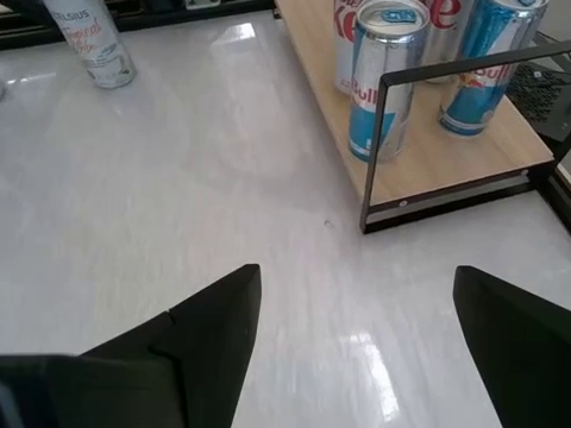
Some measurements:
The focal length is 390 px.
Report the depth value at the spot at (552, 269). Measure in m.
About 0.334 m.

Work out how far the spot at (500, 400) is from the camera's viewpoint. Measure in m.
About 0.079 m.

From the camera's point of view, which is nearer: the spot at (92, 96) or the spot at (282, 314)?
The spot at (282, 314).

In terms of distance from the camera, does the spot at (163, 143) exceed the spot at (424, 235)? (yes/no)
Yes.

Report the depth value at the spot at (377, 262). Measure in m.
About 0.354 m.

